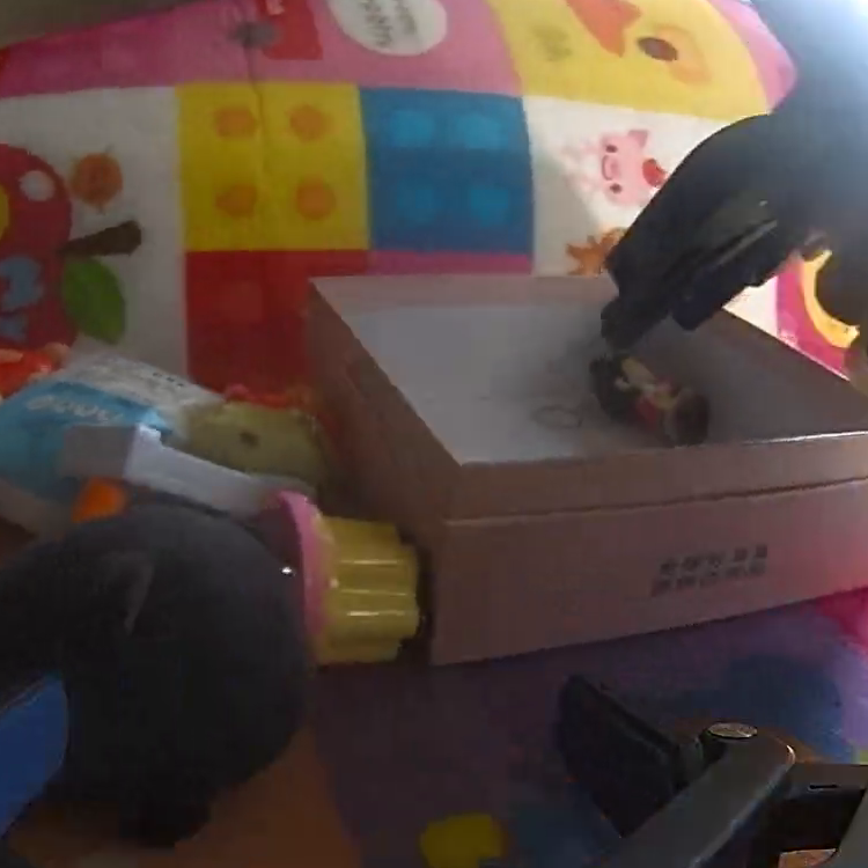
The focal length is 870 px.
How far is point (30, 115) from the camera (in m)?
0.420
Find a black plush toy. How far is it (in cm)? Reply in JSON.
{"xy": [166, 619], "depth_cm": 17.8}
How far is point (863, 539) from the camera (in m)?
0.281
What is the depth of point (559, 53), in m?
0.485
